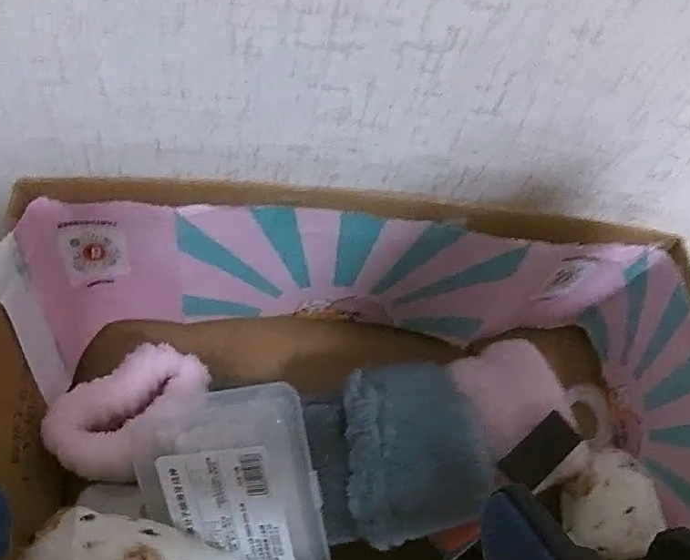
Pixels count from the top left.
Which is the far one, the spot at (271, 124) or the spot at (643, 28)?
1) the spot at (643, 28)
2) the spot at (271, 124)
2

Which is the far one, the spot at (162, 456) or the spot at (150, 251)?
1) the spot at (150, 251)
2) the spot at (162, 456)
1

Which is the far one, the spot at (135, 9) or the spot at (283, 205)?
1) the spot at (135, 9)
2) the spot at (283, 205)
2

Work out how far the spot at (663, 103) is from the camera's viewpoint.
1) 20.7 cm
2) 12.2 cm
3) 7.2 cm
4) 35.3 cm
1

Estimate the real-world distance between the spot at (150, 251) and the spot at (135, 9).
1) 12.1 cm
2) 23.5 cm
1

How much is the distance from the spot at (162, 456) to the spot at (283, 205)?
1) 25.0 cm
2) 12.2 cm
2

